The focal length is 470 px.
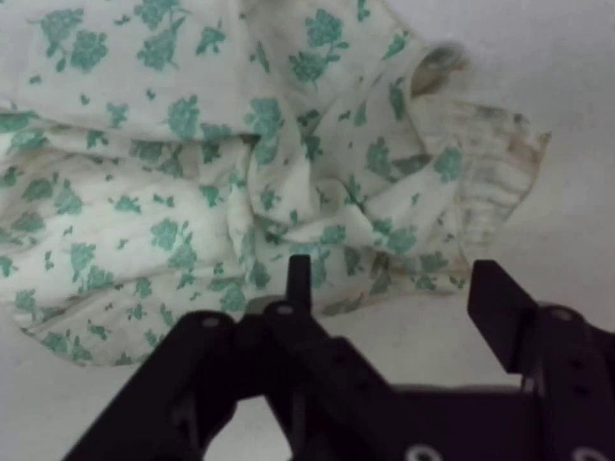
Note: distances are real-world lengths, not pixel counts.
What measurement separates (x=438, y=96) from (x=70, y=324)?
0.208 m

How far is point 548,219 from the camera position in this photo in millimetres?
246

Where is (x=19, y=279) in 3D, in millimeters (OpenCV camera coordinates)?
(-135, 23, 221)

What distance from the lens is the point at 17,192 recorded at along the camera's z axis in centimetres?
19.7

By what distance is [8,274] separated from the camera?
0.220 m

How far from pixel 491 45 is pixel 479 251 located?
102mm

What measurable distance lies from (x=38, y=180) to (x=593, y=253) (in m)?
0.282

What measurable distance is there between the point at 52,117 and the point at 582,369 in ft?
0.604

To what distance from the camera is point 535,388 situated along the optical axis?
9.7 cm

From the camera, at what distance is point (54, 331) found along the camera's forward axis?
23.8 cm

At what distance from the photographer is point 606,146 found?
22.6cm

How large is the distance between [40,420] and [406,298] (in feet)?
0.755

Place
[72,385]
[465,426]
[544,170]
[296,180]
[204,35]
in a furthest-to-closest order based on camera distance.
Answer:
[72,385] → [544,170] → [296,180] → [204,35] → [465,426]

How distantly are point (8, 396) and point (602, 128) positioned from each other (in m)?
0.345

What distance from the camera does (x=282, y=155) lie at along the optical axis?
7.54 inches

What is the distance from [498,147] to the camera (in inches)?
8.46

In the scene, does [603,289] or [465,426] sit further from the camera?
[603,289]

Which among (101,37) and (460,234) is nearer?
(101,37)

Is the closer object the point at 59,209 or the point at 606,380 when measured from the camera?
the point at 606,380

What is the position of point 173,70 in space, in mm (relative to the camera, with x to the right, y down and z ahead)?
(-49, -59, 172)

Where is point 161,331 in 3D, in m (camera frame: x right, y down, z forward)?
(-0.074, 0.051, 0.238)

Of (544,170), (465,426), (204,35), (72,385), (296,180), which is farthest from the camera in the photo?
(72,385)

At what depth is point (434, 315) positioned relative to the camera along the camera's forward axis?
274 millimetres
